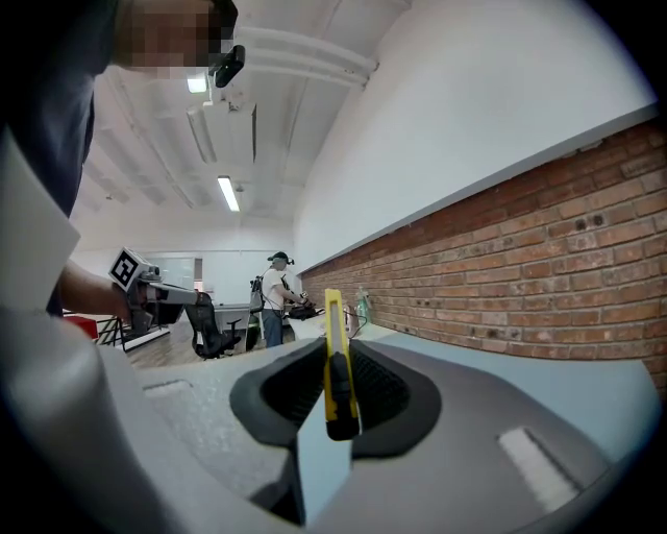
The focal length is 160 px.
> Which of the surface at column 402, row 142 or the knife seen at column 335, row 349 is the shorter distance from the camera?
The knife seen at column 335, row 349 is closest.
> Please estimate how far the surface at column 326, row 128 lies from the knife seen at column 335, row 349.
Around 2.462m.
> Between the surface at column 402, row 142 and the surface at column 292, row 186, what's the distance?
About 2.805m apart.
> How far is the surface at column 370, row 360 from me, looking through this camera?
About 0.084m.
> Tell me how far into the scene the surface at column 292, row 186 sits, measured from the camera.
Somewhere near 2.970m.
